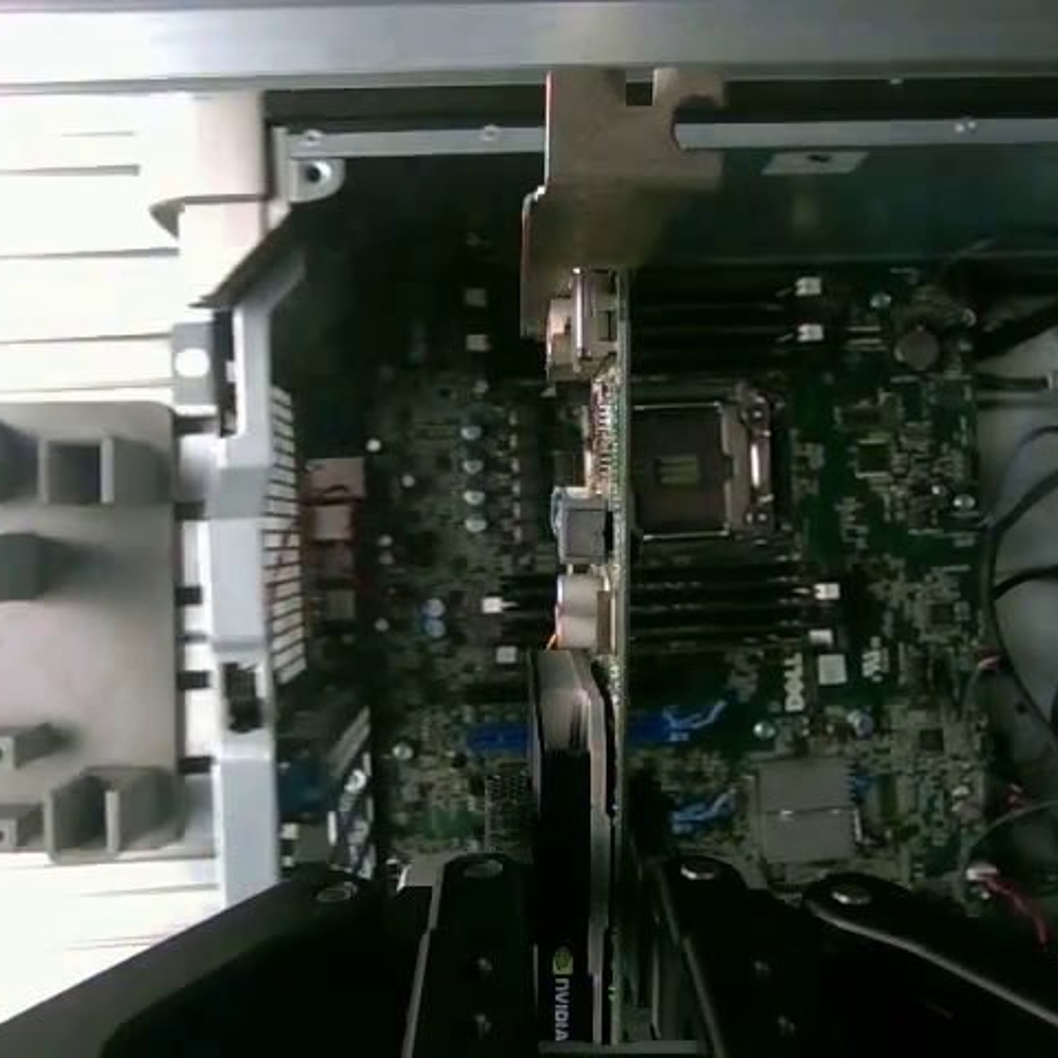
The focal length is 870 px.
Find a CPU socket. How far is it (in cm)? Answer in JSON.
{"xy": [702, 450], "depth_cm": 39.4}
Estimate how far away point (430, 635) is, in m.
0.385
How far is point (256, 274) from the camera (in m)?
0.252
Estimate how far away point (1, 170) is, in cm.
40.3
